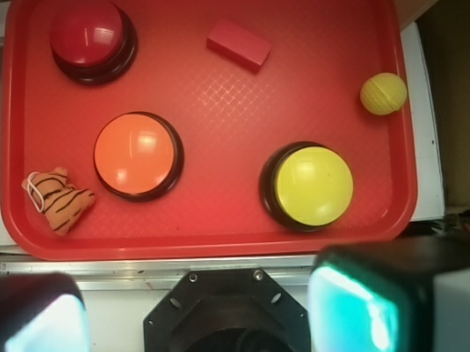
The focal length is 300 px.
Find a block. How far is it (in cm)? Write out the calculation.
Position in the image: (238, 44)
Opposite edges: (211, 30), (264, 58)
Size in the image = √((264 − 211)² + (58 − 30)²) = 60 px
True size ≈ 6.1 cm
Distance from the camera = focal length × true size ÷ size in the image = 300 × 6.1 ÷ 60 = 30.5 cm
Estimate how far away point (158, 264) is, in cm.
28.3
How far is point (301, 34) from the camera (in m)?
0.310
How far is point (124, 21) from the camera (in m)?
0.282
